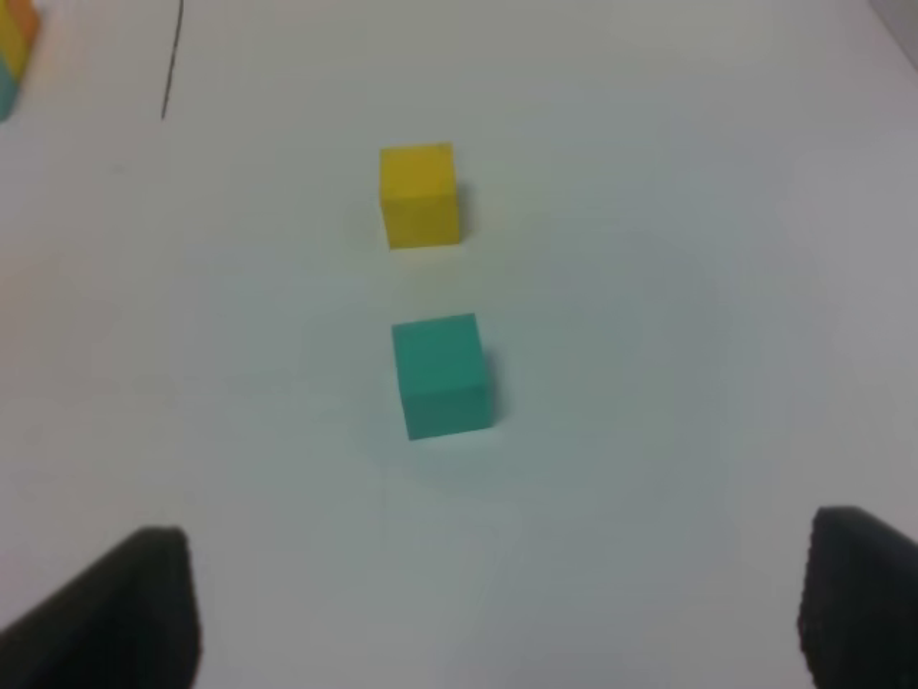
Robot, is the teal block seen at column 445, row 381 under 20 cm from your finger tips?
no
